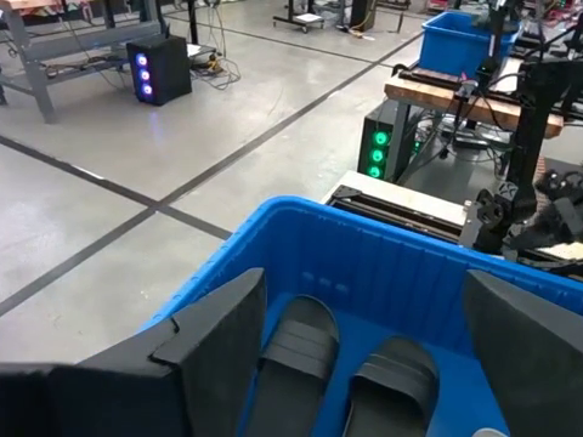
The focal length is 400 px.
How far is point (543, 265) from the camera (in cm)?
80.7
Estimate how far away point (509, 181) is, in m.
0.767
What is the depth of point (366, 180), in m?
1.085
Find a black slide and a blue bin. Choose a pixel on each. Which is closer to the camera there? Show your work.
Black slide: at (392, 390), depth ≈ 46.3 cm
Blue bin: at (381, 272), depth ≈ 62.5 cm
Depths: 46.3 < 62.5
Closer: black slide
